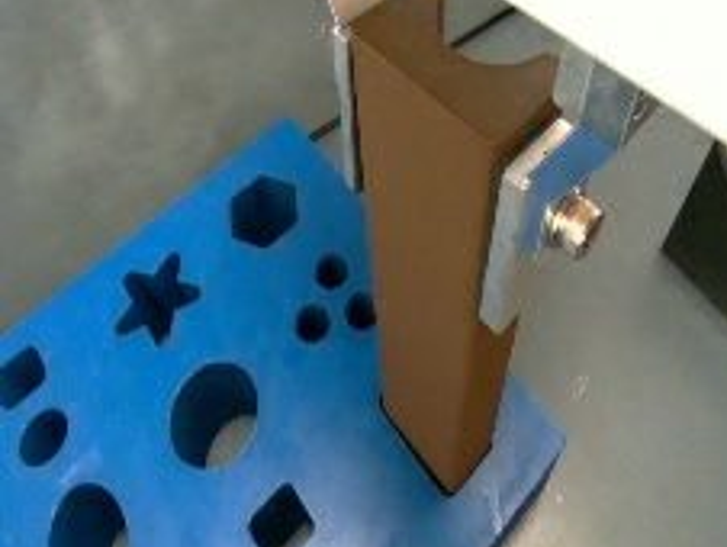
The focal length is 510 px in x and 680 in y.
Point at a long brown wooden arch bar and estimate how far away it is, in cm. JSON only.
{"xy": [439, 130], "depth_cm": 11.7}
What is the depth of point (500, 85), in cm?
11.7
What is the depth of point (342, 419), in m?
0.241
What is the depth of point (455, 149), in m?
0.116
